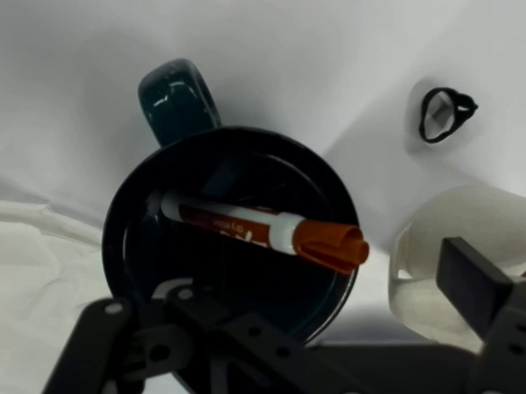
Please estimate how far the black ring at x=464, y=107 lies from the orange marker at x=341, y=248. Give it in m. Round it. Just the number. 0.14
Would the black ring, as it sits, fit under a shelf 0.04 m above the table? yes
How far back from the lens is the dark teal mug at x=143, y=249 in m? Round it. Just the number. 0.17
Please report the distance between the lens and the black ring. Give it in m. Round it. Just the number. 0.23
